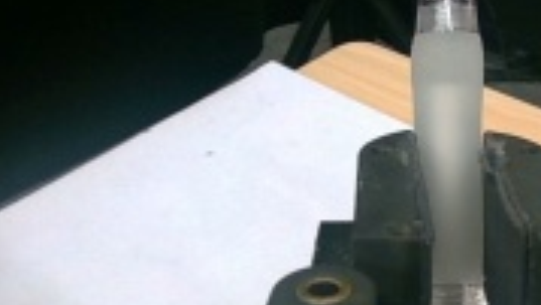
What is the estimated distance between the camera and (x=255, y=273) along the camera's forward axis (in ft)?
1.215

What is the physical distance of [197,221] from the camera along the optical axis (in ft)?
1.352

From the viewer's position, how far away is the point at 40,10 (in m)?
0.586

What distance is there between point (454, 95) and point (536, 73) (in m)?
1.621

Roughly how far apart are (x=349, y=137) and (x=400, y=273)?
380mm

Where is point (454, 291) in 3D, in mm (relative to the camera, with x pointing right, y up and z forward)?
(27, -21, 95)

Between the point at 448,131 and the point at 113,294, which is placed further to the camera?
the point at 113,294

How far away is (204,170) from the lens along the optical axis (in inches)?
17.71

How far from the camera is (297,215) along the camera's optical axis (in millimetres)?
400

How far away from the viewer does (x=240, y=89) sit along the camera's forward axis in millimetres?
524

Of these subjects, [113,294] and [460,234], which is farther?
[113,294]

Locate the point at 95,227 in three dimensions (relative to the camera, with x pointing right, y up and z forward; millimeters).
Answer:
(-103, -46, 424)

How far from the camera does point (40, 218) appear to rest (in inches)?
17.36

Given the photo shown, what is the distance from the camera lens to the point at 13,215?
44.9cm

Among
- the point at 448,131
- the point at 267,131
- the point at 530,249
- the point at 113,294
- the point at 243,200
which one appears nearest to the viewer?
the point at 530,249

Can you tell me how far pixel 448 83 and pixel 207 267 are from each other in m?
0.303

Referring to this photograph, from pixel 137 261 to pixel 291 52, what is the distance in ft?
3.981

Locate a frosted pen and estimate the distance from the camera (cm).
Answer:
[448, 77], 9.3 cm
